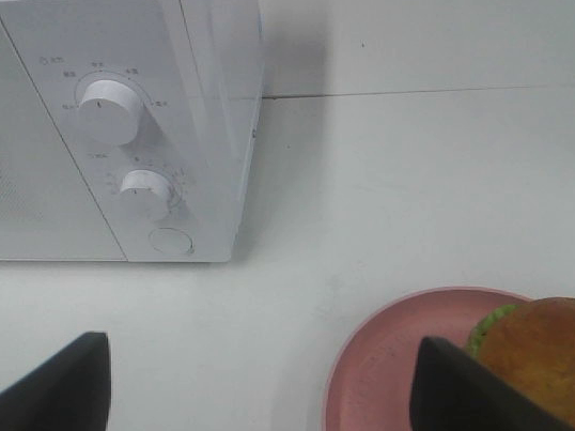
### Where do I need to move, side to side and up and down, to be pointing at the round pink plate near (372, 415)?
That's 78 mm right and 177 mm down.

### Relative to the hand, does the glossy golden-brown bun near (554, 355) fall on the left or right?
That's right.

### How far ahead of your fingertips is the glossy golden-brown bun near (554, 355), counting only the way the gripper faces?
Looks like 135 mm.

